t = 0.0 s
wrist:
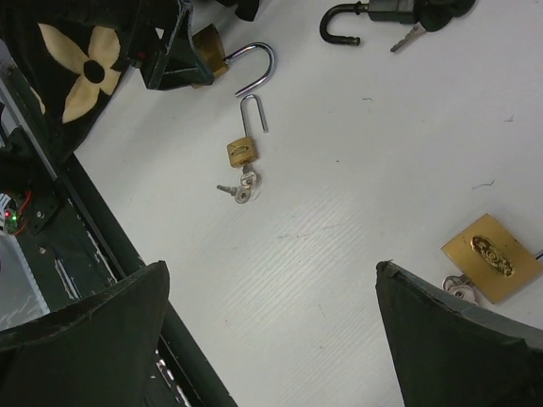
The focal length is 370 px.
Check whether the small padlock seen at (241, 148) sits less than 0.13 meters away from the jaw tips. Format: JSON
{"answer": false}

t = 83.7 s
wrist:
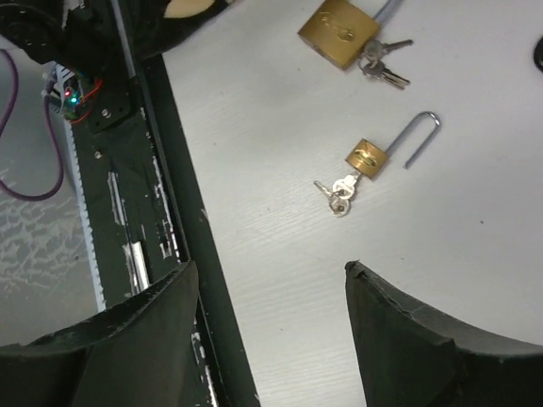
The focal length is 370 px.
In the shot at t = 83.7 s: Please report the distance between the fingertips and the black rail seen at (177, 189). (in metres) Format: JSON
{"answer_m": 0.300}

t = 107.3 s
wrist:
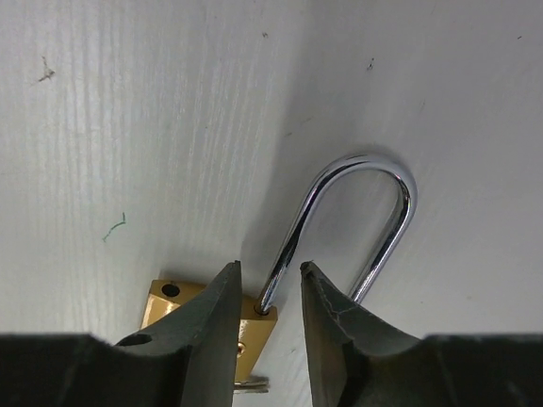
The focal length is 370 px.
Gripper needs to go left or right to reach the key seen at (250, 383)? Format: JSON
{"answer": "left"}

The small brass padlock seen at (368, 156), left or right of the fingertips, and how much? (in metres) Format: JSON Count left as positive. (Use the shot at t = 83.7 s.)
{"left_m": -0.085}

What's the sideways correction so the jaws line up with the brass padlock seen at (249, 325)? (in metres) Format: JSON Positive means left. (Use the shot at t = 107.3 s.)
{"left_m": 0.010}

